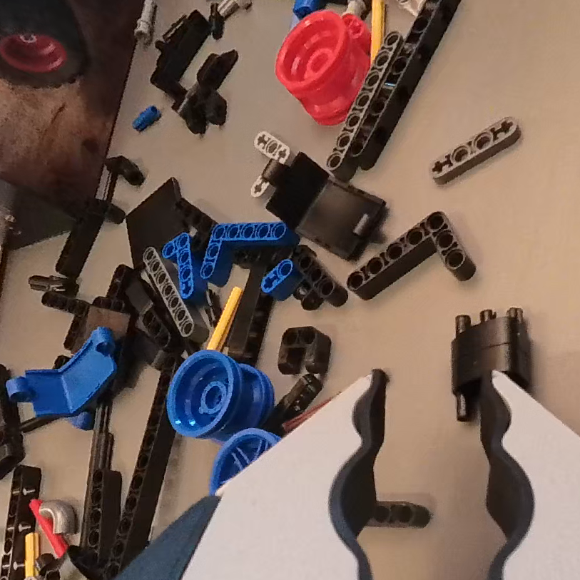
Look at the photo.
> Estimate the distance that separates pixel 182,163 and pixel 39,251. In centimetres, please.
10.4 centimeters
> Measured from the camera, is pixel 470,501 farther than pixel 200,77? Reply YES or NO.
NO
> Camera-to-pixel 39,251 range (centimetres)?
35.7 centimeters
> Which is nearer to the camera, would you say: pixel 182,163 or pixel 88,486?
pixel 88,486
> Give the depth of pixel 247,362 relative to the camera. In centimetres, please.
22.1 centimeters
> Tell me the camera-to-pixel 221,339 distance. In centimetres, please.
23.5 centimeters
